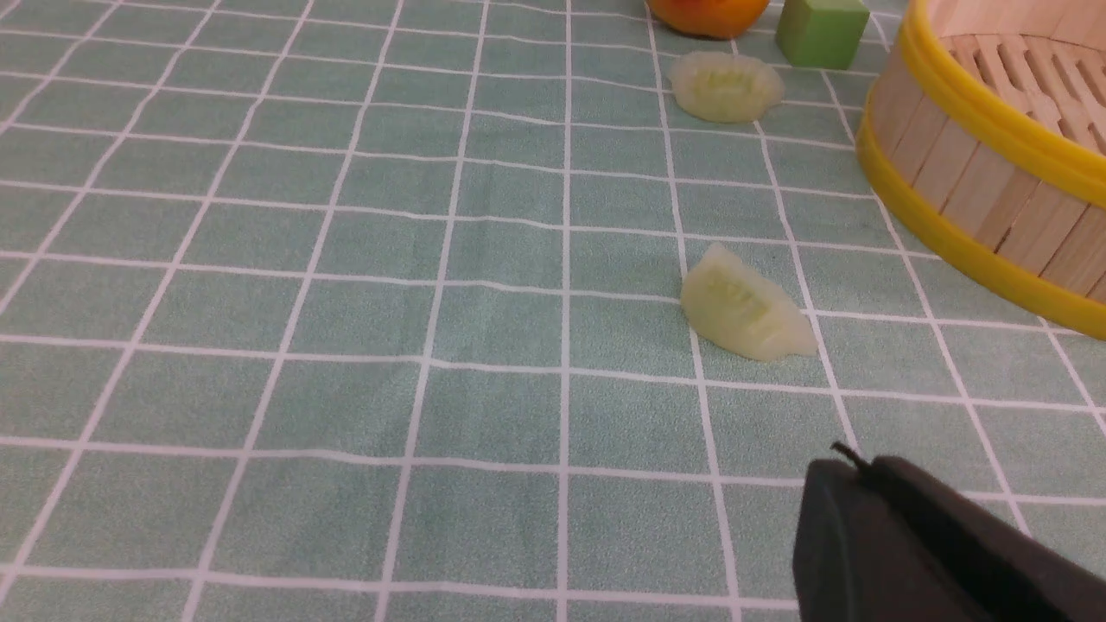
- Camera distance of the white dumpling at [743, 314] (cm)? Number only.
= 29.1
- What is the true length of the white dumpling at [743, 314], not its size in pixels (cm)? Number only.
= 5.2
